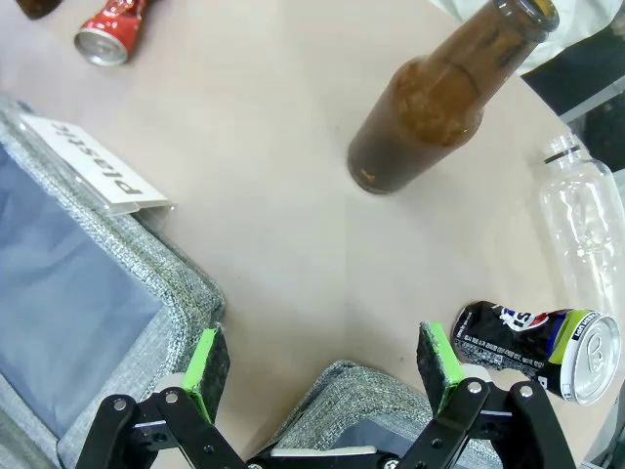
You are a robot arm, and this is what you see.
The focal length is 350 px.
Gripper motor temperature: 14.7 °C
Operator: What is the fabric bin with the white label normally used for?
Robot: It is used for holding or sorting items, such as plastic waste.
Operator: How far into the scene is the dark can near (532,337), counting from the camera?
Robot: About 0.185 metres
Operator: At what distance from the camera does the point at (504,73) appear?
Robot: About 0.128 metres
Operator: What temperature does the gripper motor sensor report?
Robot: 14.7 °C
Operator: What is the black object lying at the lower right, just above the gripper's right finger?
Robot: A Pepsi can
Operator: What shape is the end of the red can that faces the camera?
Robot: Round
